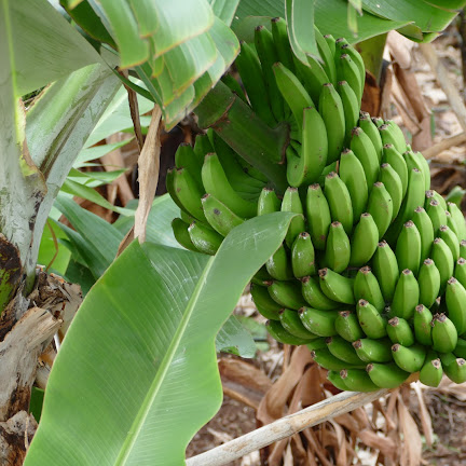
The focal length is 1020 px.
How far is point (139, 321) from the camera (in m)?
1.640
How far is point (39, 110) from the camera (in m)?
1.642
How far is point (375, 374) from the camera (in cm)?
172.0
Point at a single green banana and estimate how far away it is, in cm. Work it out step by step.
Position in the image: (266, 69)
Endpoints: (260, 25), (278, 120)
Size in pixels = sqrt((278 - 260)**2 + (120 - 25)**2) = 97 px
True size ~ 15.9 cm
Depth = focal length * true size / size in pixels = 1020 * 15.9 / 97 = 167.2 cm
